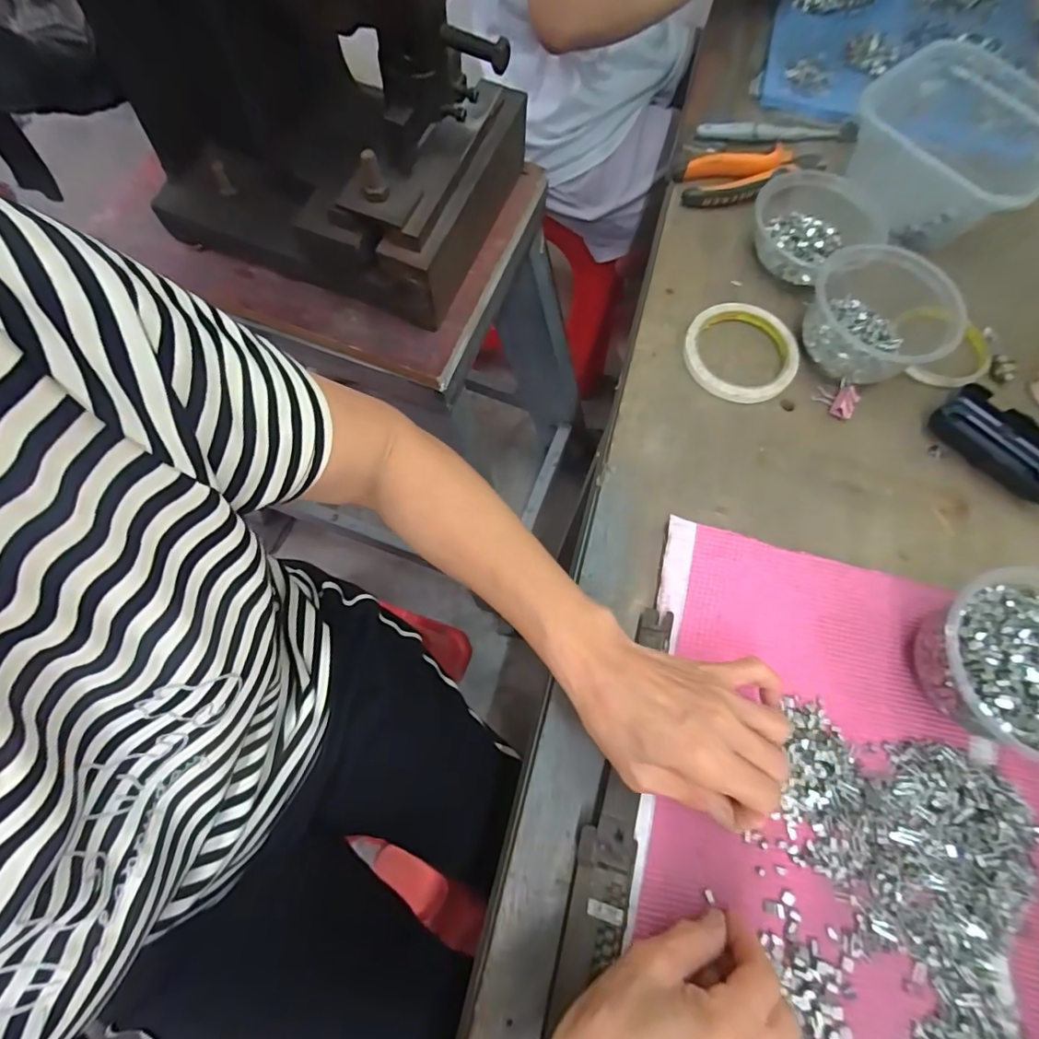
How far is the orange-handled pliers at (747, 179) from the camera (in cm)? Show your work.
Edge pixels: (675, 180), (821, 161)
True size across the line of sight ≈ 14.7 cm
Size in pixels = √((821 - 675)² + (180 - 161)²) = 147 px
Focal length ≈ 520 px
Depth = focal length · true size / size in pixels = 520 · 14.7 / 147 = 52.0 cm
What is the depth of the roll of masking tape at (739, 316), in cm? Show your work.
Edge pixels: (683, 354), (800, 354)
True size across the line of sight ≈ 10.3 cm
Size in pixels = 800 - 683 = 117 px
Depth = focal length · true size / size in pixels = 520 · 10.3 / 117 = 45.8 cm
